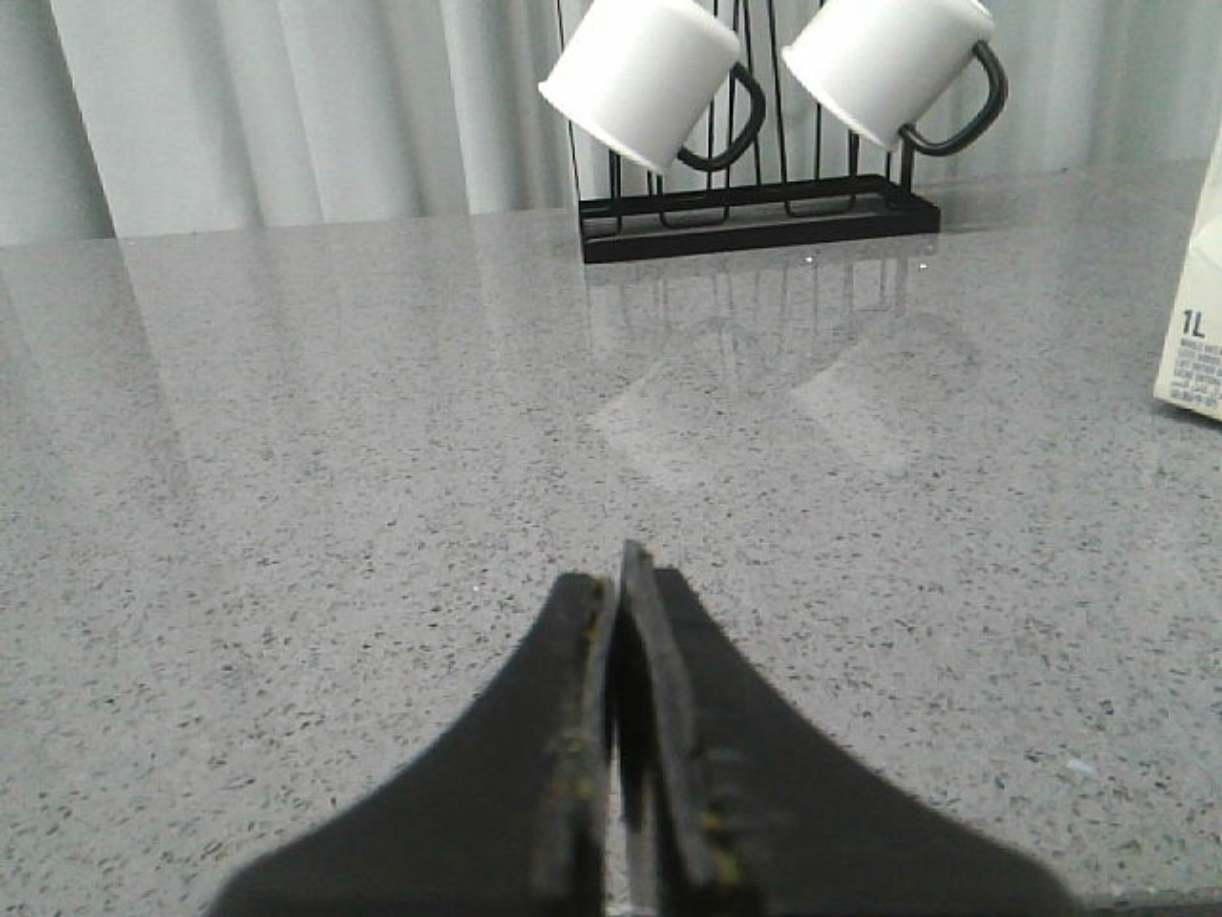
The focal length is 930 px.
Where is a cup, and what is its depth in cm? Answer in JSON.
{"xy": [875, 62], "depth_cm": 52.3}
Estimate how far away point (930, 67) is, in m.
0.525
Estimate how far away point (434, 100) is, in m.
0.727
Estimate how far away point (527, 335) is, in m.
0.478
